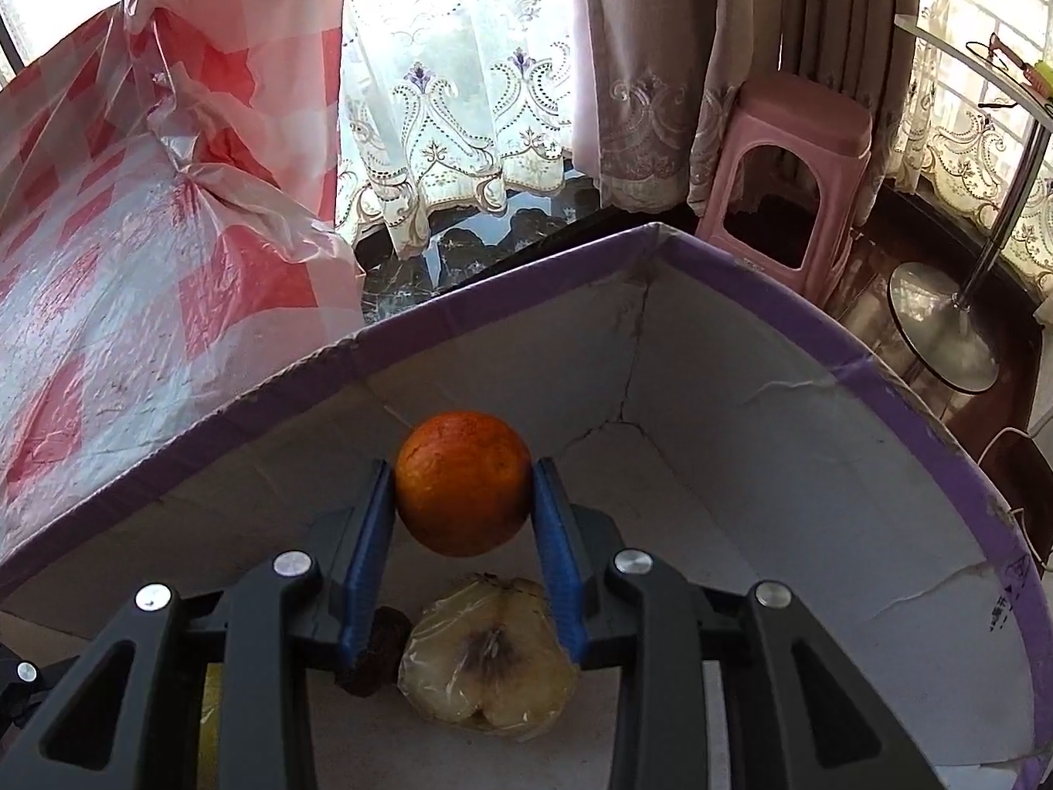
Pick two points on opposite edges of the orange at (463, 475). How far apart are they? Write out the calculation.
Physical size ≈ 3.7 cm
Opposite edges: (463, 411), (463, 556)
Apparent size = 556 - 411 = 145 px
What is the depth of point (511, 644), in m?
0.14
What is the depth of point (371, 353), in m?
0.13
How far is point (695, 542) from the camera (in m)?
0.18
